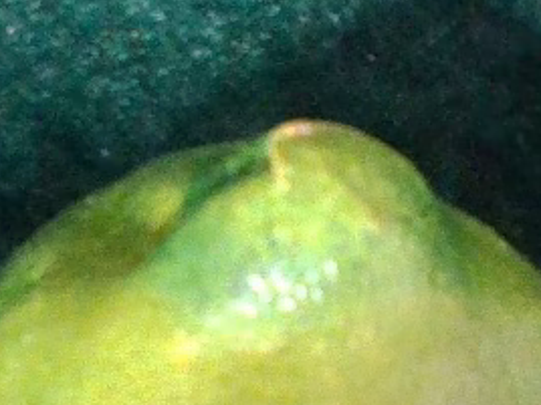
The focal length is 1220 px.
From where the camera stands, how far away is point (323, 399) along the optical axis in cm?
7.7

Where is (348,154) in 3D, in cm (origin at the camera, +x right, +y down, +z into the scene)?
(0.5, -0.3, 8.2)

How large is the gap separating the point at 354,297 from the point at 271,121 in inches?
1.59

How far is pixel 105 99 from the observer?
0.11 m

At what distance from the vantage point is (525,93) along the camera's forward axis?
0.12m

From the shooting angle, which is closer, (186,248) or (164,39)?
(186,248)

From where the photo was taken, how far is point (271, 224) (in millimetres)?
79

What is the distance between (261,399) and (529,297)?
0.02m

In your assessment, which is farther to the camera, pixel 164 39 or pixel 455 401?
pixel 164 39

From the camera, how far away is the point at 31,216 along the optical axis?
11.9 centimetres

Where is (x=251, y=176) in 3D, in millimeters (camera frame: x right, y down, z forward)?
(-1, -2, 82)

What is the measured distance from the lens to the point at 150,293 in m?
0.08

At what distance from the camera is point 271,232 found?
7.9cm

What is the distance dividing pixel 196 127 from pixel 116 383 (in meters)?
0.04

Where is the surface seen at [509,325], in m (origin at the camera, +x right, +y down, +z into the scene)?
(0.016, 0.008, 0.085)

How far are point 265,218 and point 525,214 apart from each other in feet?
0.16

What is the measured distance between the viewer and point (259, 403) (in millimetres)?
76

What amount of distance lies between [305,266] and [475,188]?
4.5 cm

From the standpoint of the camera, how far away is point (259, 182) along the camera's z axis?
0.08m
